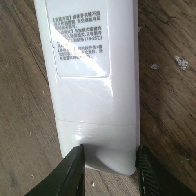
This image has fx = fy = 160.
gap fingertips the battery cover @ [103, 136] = 17 mm.
